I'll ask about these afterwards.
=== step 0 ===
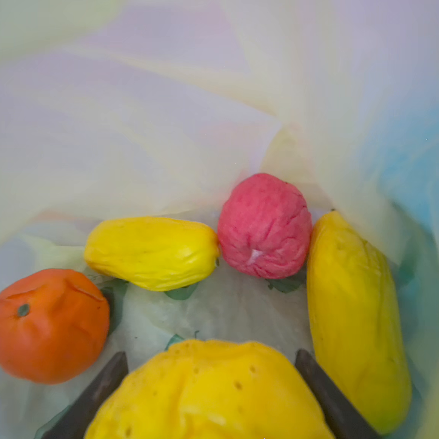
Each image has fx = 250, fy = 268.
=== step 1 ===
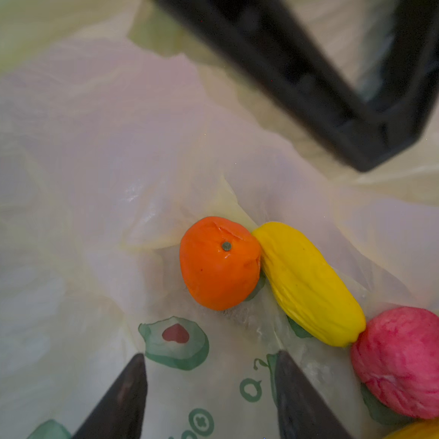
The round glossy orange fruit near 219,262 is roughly 0.068 m across.
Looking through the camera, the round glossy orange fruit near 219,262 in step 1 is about 0.200 m away.
